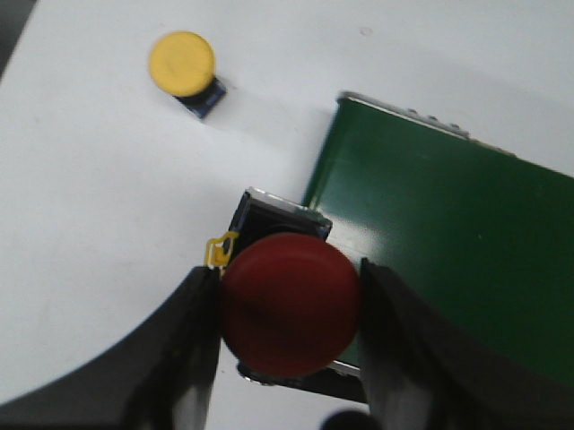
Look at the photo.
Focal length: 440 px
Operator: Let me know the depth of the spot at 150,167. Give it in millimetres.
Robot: It's roughly 322 millimetres from the lens.
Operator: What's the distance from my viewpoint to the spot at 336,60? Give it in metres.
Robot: Estimated at 0.333 metres.
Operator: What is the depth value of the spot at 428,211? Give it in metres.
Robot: Approximately 0.263 metres.
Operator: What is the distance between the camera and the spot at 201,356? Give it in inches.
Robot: It's about 3.9 inches away.
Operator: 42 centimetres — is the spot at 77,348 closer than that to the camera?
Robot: yes
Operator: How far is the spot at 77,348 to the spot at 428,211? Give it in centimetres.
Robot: Roughly 25.8 centimetres in a straight line.
